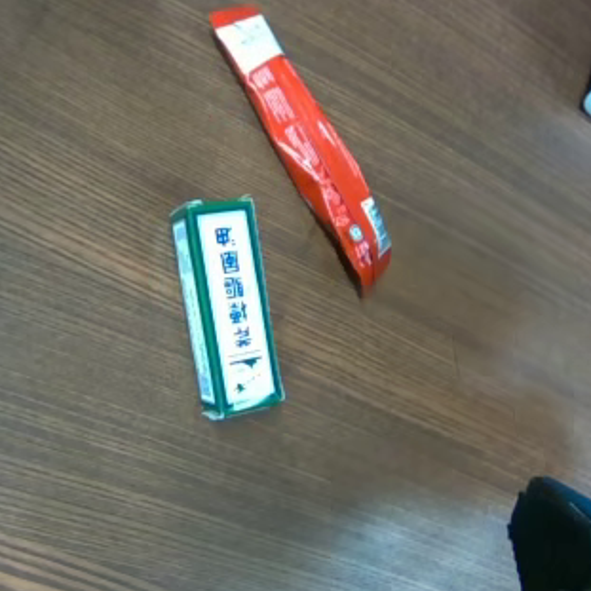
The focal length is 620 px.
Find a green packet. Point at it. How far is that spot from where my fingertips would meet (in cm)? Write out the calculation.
Where the fingertips would meet: at (205, 512), depth ~ 9.5 cm
Green packet: at (215, 234), depth ~ 27.1 cm
Forward = object depth - fingertip depth = 27.1 - 9.5 = 17.6 cm
Right of the fingertips ~ 0.3 cm
Down from the fingertips ~ -6.0 cm
Straight-line distance = sqrt(forward**2 + right**2 + down**2) = sqrt(17.6**2 + 0.3**2 + (-6.0)**2) = 18.6 cm
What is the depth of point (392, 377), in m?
0.332
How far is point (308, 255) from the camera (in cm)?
31.8
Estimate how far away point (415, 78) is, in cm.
34.5
